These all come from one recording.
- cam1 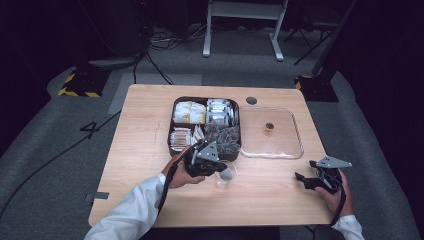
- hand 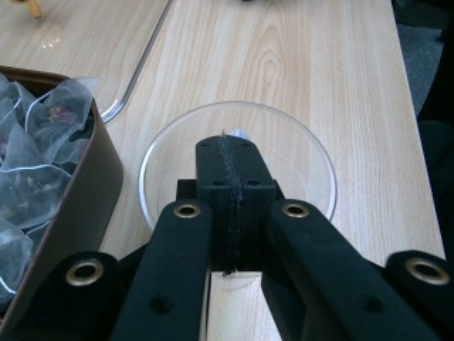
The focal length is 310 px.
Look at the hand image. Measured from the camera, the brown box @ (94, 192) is 0.165 meters away.
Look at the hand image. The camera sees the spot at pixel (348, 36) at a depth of 0.302 meters.
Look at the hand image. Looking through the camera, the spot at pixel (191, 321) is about 0.047 meters away.
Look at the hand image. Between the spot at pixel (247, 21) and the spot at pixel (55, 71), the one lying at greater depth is the spot at pixel (247, 21).
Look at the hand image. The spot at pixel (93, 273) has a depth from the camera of 0.061 meters.
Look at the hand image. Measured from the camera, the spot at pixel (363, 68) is 0.280 meters away.
